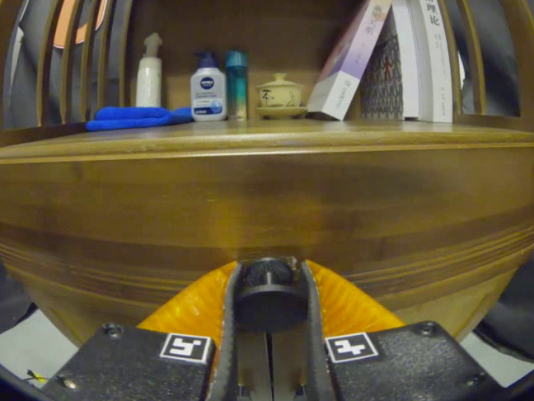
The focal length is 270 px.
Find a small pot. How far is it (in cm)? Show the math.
Pixel: (277, 92)
Endpoints: (257, 90), (302, 90)
Size in the image = 302 - 257 = 45 px
Real size ≈ 7.0 cm
Depth = focal length × real size / size in the image = 270 × 7.0 / 45 = 42.0 cm
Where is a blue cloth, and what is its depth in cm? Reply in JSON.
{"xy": [115, 117], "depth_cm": 32.8}
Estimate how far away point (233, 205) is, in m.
0.13
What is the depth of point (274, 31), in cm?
45.2
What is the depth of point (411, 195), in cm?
13.4
